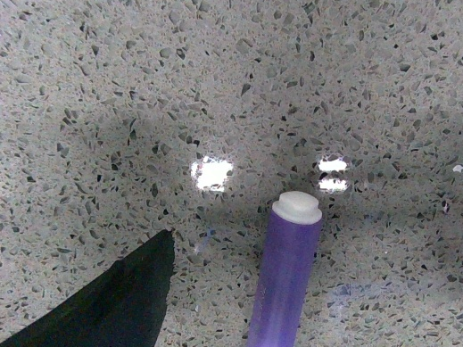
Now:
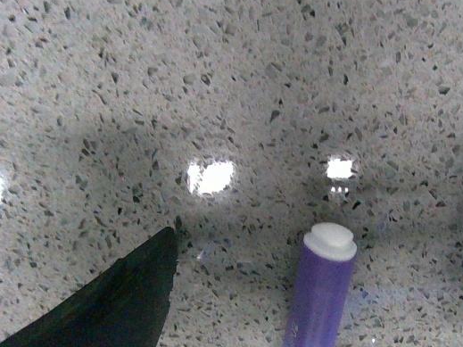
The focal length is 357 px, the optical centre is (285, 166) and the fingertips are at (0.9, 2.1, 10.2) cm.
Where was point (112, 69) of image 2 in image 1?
[93, 42]
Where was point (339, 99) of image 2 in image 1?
[306, 74]
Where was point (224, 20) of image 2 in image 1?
out of view
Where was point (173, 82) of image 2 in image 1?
[150, 55]
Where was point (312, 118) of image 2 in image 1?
[281, 91]
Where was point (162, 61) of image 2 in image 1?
[140, 35]
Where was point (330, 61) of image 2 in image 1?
[297, 38]
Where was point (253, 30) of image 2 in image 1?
[226, 8]
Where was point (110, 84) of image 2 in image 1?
[90, 56]
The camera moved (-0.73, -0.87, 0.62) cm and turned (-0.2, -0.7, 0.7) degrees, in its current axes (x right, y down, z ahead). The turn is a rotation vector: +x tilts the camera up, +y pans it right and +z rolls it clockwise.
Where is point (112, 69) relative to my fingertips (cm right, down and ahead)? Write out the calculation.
Same point in image 1: (93, 42)
Lens distortion: small
Corrected for the turn = (93, 42) rotated by (0.2, 0.7, -0.7) degrees = (97, 44)
Parallax in y = 44 − 69 = -25 px
Pixels from centre = 44 − 166 = -122 px
Depth = (focal length × move down − pixels from centre × move ahead) ÷ parallax = (357 × (-0.87) − (-122) × 0.62) ÷ (-25) = (-310.59 − (-75.64)) ÷ (-25) = -234.95 ÷ (-25) = 9.4 cm
Right of the camera = (x − centre x) × depth ÷ focal length = (112 − 285) × 9.4 ÷ 357 = -4.6 cm
Down from the camera = (y − centre y) × depth ÷ focal length = (69 − 166) × 9.4 ÷ 357 = -2.6 cm
Offset = (right, down, depth) − fingertips = (-4.6, -2.6, 9.4) − (0.9, 2.1, 10.2) = (-5.5, -4.7, -0.8) cm
Would closing now pinch that exact spot? no
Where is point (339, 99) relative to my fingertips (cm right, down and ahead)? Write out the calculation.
Same point in image 1: (306, 74)
Lens distortion: small
Corrected for the turn = (306, 74) rotated by (0.2, 0.7, -0.7) degrees = (309, 72)
Parallax in x = 309 − 339 = -30 px
Pixels from centre = 309 − 285 = 24 px
Depth = (focal length × move right − pixels from centre × move ahead) ÷ parallax = (357 × (-0.73) − 24 × 0.62) ÷ (-30) = (-260.61 − 14.88) ÷ (-30) = -275.49 ÷ (-30) = 9.2 cm
Right of the camera = (x − centre x) × depth ÷ focal length = (339 − 285) × 9.2 ÷ 357 = 1.4 cm
Down from the camera = (y − centre y) × depth ÷ focal length = (99 − 166) × 9.2 ÷ 357 = -1.7 cm
Offset = (right, down, depth) − fingertips = (1.4, -1.7, 9.2) − (0.9, 2.1, 10.2) = (0.5, -3.8, -1.0) cm
Would closing now pinch that exact spot? no
